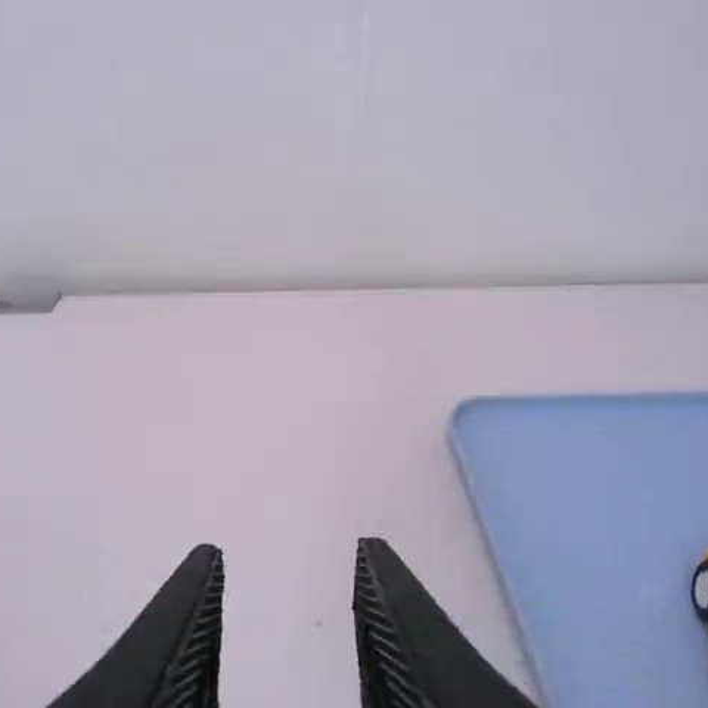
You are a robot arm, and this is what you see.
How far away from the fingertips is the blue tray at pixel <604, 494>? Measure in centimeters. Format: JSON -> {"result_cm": 33.1}
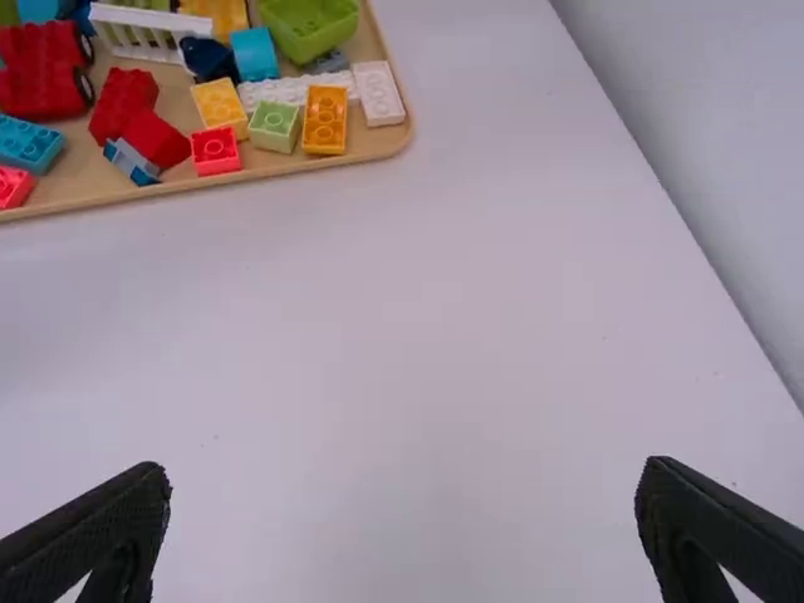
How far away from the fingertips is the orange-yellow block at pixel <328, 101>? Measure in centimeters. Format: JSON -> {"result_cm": 36.5}
